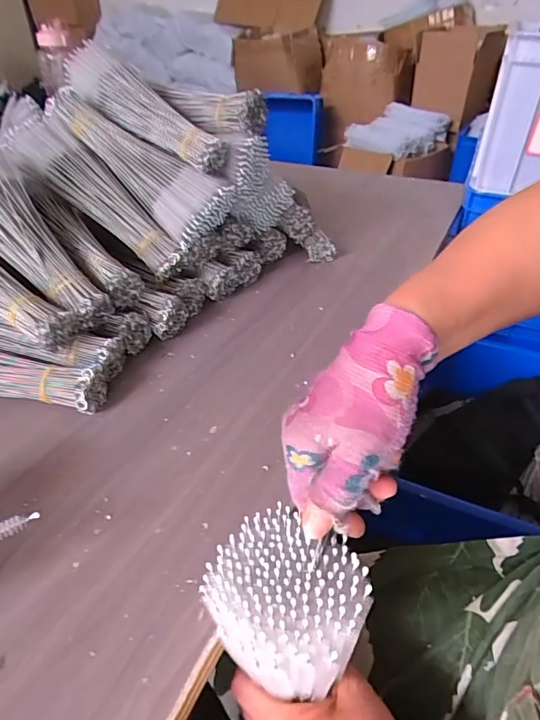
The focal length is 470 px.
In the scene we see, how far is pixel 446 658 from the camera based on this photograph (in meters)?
0.344

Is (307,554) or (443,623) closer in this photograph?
(307,554)

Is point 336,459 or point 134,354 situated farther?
point 134,354

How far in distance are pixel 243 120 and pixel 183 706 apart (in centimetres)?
56.3

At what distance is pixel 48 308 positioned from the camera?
1.444ft

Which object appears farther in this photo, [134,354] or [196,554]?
[134,354]

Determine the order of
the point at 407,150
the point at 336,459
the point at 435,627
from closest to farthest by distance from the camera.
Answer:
the point at 336,459
the point at 435,627
the point at 407,150

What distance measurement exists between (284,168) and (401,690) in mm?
1001

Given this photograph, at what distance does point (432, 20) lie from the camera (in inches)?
89.82

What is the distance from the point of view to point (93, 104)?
0.584m

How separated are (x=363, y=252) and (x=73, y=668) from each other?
639 mm

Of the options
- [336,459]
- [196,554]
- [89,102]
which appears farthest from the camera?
[89,102]

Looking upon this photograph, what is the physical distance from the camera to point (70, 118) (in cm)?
56.4

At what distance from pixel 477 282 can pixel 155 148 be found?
1.490ft

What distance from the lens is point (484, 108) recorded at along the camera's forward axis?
7.427 ft

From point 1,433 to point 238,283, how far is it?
1.126 feet

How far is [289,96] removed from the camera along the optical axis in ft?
7.730

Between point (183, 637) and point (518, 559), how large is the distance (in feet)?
0.939

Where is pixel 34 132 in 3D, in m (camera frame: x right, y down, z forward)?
(-0.280, -0.271, 0.555)

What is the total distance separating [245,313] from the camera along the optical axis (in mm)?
591

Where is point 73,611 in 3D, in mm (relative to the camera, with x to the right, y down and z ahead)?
(-125, 160, 295)

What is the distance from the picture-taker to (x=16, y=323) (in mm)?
435

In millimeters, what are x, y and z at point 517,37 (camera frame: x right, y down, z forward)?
(362, -471, 680)
